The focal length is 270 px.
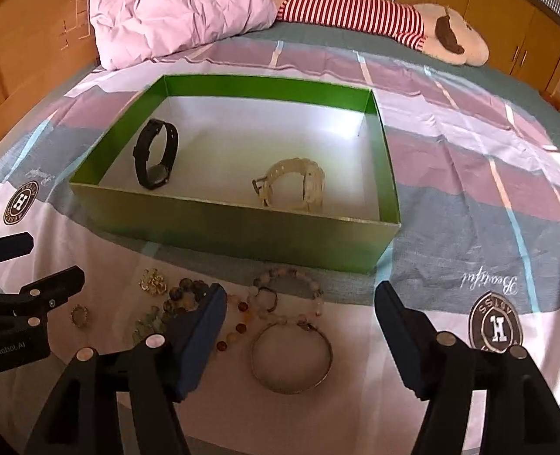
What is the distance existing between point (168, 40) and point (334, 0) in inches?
24.05

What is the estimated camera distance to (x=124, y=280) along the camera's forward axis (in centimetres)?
21.2

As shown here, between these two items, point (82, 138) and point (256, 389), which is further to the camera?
point (82, 138)

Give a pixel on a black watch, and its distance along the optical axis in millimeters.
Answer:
[156,161], 298 millimeters

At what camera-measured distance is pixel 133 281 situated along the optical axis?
0.695ft

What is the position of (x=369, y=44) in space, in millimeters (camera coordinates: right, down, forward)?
(267, -565, 655)

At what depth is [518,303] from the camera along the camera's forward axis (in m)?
0.197

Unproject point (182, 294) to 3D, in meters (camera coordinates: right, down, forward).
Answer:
(-0.081, 0.055, 0.208)

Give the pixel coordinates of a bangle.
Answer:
(291,364)

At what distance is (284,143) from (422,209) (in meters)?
0.183

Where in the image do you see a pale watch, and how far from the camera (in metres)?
(293, 187), 0.280 metres

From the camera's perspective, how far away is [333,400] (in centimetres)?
16.3

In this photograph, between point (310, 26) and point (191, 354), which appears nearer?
point (191, 354)

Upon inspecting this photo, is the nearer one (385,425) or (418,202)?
(385,425)

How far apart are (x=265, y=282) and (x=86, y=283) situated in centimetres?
17.5

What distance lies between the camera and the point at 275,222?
0.591 ft

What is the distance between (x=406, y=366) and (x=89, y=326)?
24.3cm

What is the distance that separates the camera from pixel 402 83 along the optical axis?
1.551ft

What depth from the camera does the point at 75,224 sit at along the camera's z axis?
24.0 cm

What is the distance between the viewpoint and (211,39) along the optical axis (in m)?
0.567
